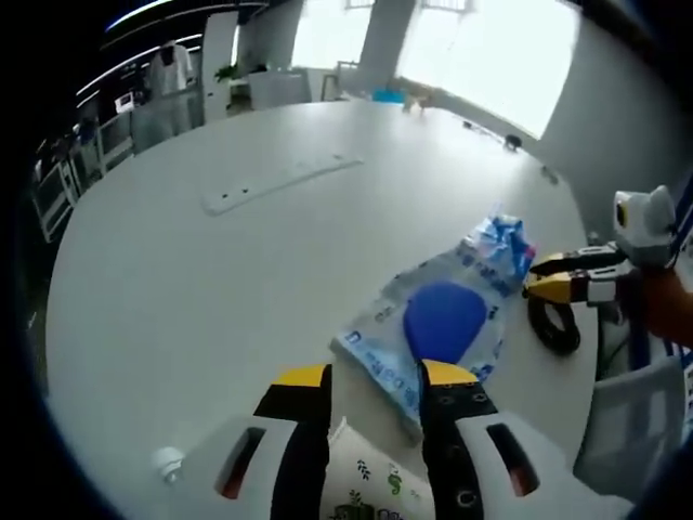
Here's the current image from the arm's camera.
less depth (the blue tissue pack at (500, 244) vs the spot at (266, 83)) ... blue tissue pack at (500, 244)
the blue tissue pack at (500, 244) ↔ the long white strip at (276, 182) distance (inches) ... 13.6
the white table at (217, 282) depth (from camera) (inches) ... 7.9
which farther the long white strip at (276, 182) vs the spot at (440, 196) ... spot at (440, 196)
